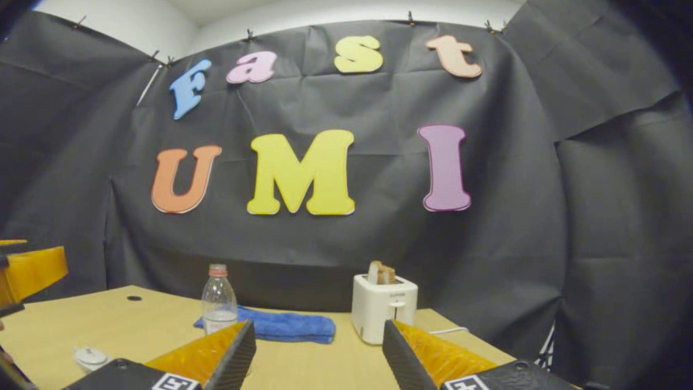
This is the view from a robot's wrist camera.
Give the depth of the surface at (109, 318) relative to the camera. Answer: 16.6 in
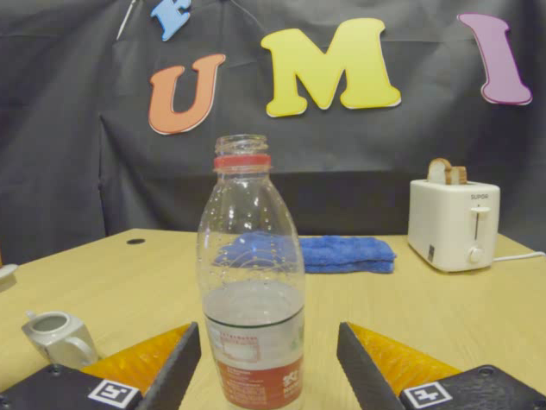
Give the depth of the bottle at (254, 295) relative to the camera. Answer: 5.5 in
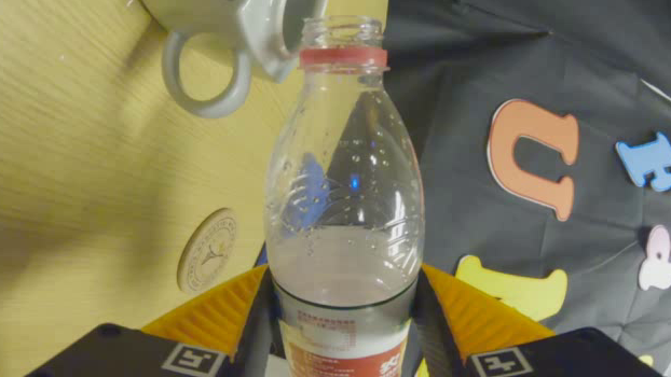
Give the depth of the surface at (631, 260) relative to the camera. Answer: 23.8 in
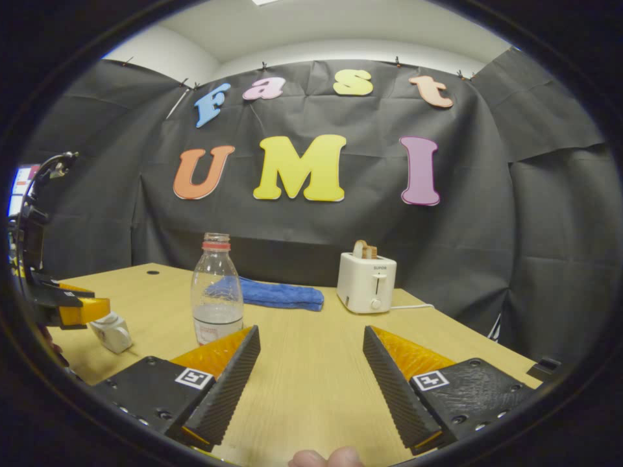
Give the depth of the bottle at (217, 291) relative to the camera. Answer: 8.0 in
